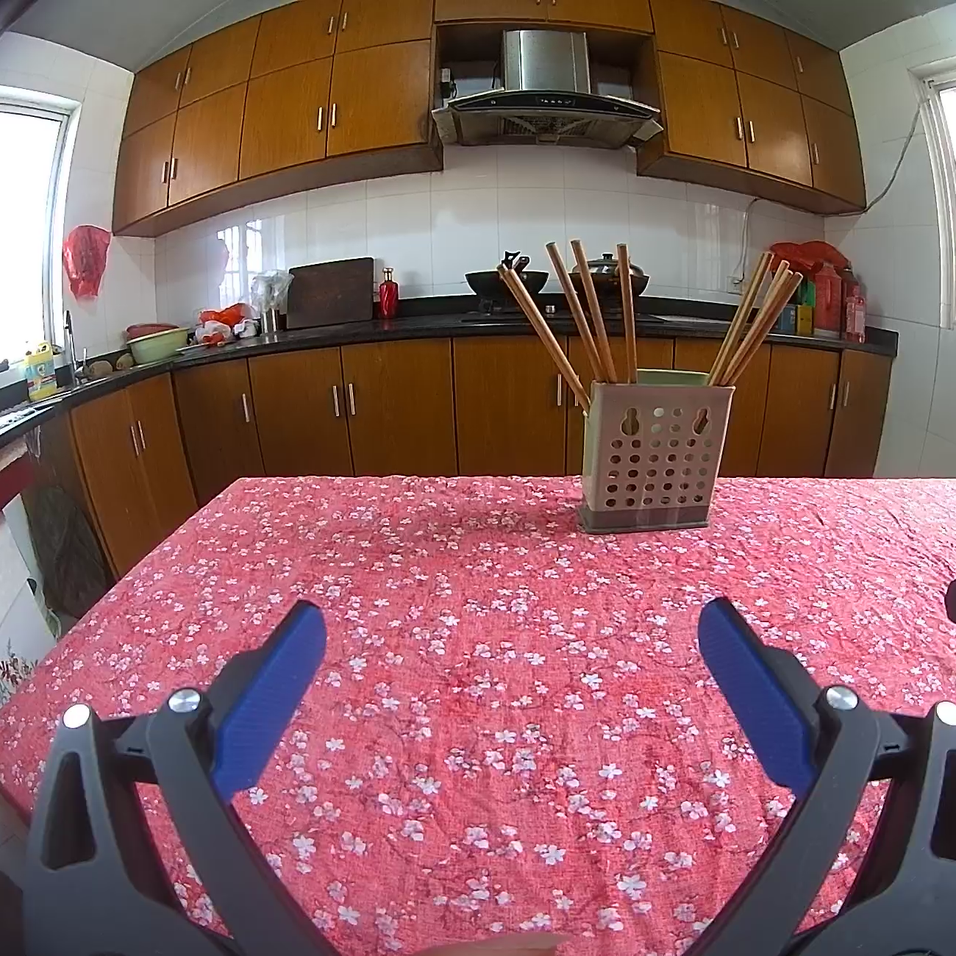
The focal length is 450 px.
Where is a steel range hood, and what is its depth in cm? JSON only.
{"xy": [546, 101], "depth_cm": 116.3}
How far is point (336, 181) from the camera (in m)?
1.545
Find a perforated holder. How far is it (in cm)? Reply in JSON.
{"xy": [656, 433], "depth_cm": 37.2}
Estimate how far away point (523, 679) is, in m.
0.247
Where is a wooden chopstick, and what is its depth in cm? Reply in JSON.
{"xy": [529, 310], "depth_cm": 32.5}
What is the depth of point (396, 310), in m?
1.789
